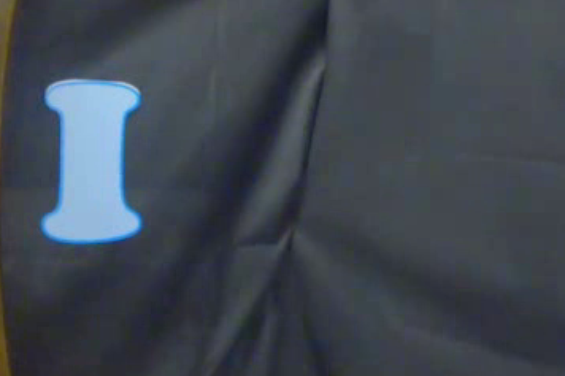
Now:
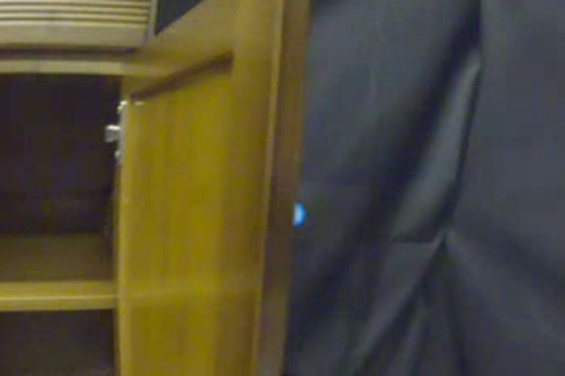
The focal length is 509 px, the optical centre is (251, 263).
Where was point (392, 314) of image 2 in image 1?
[242, 318]
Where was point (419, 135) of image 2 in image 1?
[260, 137]
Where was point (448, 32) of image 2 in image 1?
[293, 33]
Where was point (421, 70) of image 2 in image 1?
[262, 71]
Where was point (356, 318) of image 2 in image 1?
[205, 323]
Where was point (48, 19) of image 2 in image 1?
out of view
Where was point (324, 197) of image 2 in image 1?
[162, 203]
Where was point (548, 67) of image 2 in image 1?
[392, 64]
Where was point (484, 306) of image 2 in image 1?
[334, 305]
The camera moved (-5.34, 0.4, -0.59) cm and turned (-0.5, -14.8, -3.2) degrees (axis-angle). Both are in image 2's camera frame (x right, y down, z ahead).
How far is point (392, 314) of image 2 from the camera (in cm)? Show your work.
In image 1: (242, 318)
Lens distortion: too large to triangulate
Estimated depth: about 108.9 cm
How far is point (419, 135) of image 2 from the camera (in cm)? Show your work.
In image 1: (260, 137)
Lens distortion: too large to triangulate
Estimated depth: about 97.4 cm
